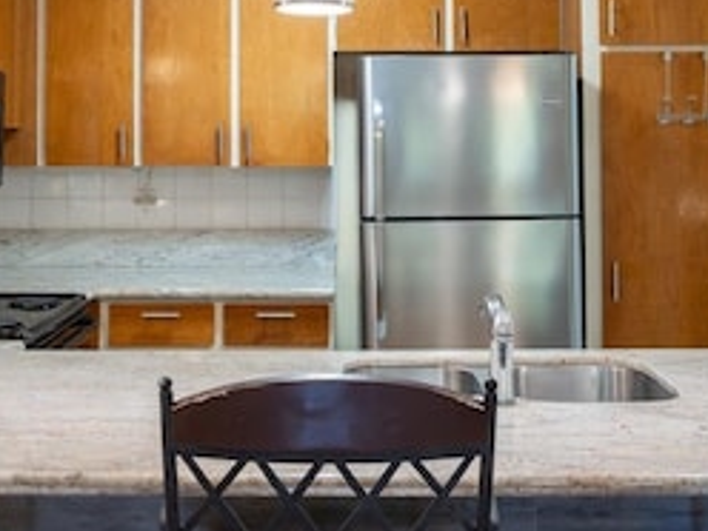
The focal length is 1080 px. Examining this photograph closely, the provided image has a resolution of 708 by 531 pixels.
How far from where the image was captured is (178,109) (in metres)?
3.94

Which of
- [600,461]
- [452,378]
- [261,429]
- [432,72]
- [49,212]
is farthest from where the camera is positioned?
[49,212]

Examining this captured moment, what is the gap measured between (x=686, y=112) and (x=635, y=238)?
47cm

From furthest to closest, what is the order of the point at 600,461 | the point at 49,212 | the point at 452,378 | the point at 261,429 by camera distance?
the point at 49,212
the point at 452,378
the point at 600,461
the point at 261,429

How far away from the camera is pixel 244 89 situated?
3922 mm

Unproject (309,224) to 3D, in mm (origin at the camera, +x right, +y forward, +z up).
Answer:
(-178, 4295, 170)

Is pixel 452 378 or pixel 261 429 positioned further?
pixel 452 378

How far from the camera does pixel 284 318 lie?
3.69 meters

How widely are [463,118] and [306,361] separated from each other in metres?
1.36

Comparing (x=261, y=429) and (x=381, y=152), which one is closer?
(x=261, y=429)

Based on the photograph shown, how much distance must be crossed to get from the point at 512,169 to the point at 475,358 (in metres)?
1.27

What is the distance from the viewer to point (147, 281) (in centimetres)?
400

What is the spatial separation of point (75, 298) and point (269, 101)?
1009mm

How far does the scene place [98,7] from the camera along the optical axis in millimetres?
3914

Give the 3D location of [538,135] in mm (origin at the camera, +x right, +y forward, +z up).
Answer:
(604, 3526, 430)

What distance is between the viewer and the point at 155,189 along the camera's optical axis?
430cm

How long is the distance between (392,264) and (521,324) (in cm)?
46

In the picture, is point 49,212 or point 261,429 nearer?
point 261,429

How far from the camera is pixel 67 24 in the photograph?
3.92m

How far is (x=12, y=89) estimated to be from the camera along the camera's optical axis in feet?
12.6

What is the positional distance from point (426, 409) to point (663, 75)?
2.68m

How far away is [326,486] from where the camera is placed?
1.56m

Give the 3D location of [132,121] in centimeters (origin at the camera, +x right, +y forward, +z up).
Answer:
(-82, 395, 54)
